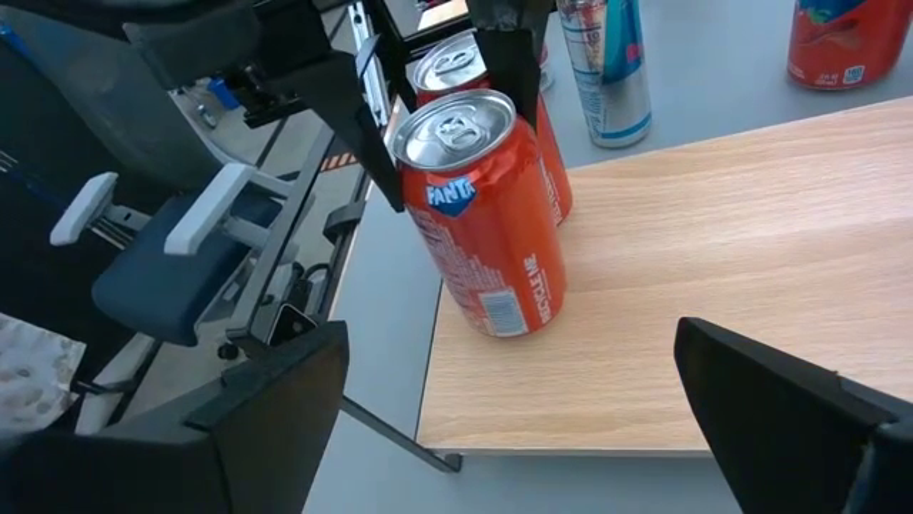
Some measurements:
Which way is the red can near column 848, row 30, left or right of the gripper jaws?
I'm going with right.
Approach-axis distance from fingertips to the red can near column 848, row 30, please.
Something like 24.0 centimeters.
Figure out if the end effector must move up or down in its own image frame to point at the red can near column 848, row 30.
Up from the camera's view.
